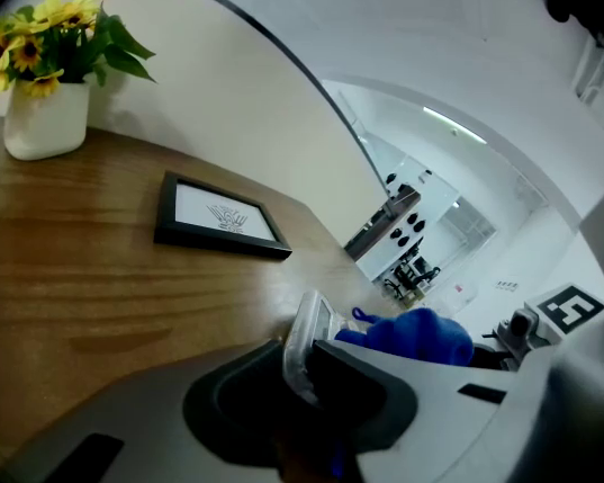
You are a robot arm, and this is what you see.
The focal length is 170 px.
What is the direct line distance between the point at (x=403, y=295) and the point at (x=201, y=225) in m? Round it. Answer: 4.39 m
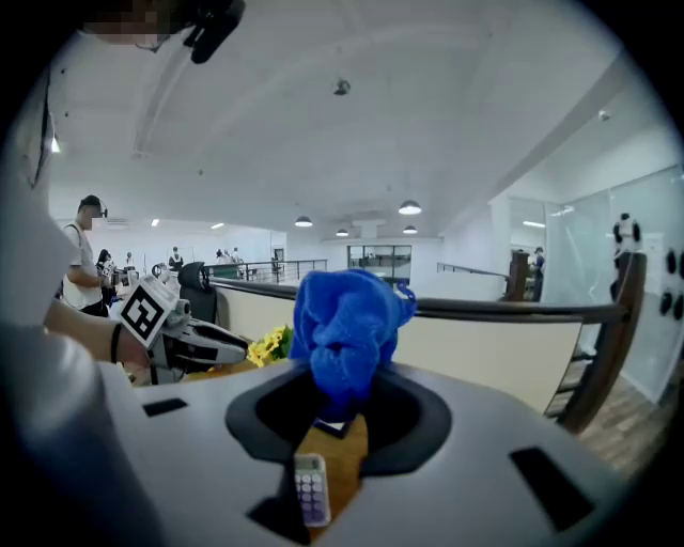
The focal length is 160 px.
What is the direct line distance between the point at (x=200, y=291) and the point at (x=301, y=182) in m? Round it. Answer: 3.76 m
